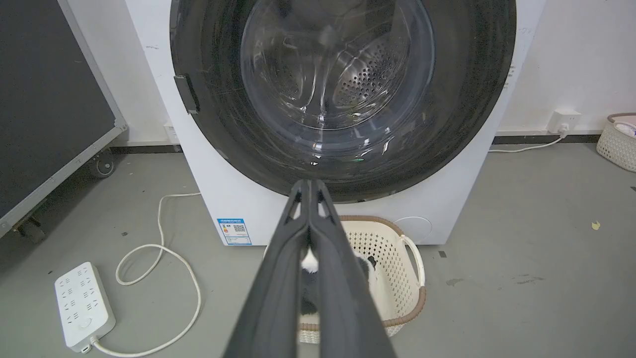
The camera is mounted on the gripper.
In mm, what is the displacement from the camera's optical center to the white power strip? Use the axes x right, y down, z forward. [-544, 337, 542]
